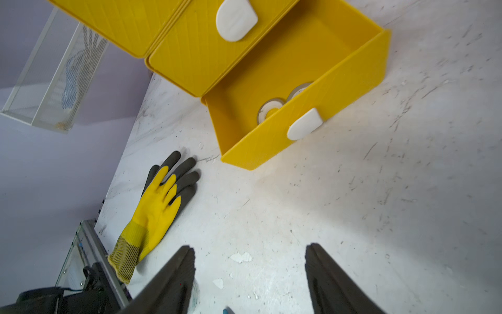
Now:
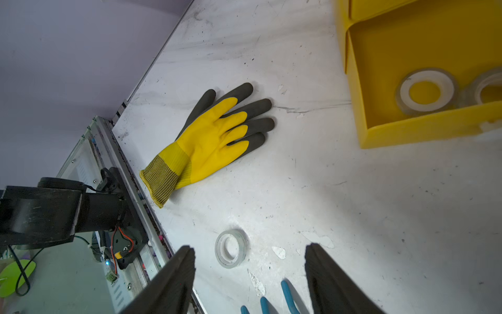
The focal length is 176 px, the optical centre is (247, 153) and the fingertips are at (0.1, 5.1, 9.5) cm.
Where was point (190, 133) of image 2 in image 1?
[141, 206]
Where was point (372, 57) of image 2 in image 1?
[242, 104]
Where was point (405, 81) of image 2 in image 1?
[259, 113]
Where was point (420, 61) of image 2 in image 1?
[265, 97]
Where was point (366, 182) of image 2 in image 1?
[260, 194]
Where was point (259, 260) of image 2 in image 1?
[206, 298]
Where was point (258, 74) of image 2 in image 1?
[185, 141]
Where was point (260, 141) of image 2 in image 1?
[191, 192]
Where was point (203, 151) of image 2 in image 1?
[154, 217]
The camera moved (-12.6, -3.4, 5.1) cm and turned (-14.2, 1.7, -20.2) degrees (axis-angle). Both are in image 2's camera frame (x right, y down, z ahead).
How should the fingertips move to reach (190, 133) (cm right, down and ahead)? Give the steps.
In image 1: (141, 206)
Lens distortion: small
Without the rotation = (141, 206) rotated by (14.2, -1.7, 20.2) degrees = (131, 122)
Shift in x = 131 - 190 = -59 px
Pixels from centre = 131 - 247 = -116 px
Depth = (focal length · move right - pixels from centre · move ahead) / shift = (176 · (-12.6) - (-116) · 5.1) / (-59) = (-2217.6 - (-591.6)) / (-59) = -1626 / (-59) = 27.6 cm
Right of the camera ≈ -8.9 cm
Down from the camera ≈ -2.9 cm
From the fingertips = (right, down, depth) - fingertips = (-8.9, -2.9, 27.6) - (0.1, 5.1, 9.5) = (-9.0, -8.0, 18.1) cm
Between the fingers? no
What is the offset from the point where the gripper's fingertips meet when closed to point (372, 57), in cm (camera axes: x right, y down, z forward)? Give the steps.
In image 1: (242, 104)
Lens distortion: small
Without the rotation = (242, 104) rotated by (14.2, -1.7, 20.2) degrees = (263, 54)
Shift in x = 263 - 372 = -109 px
Pixels from centre = 263 - 247 = 16 px
Depth = (focal length · move right - pixels from centre · move ahead) / shift = (176 · (-12.6) - 16 · 5.1) / (-109) = (-2217.6 - 81.6) / (-109) = -2299.2 / (-109) = 21.1 cm
Right of the camera ≈ 14.9 cm
Down from the camera ≈ -10.7 cm
From the fingertips = (right, down, depth) - fingertips = (14.9, -10.7, 21.1) - (0.1, 5.1, 9.5) = (14.8, -15.8, 11.6) cm
Between the fingers? no
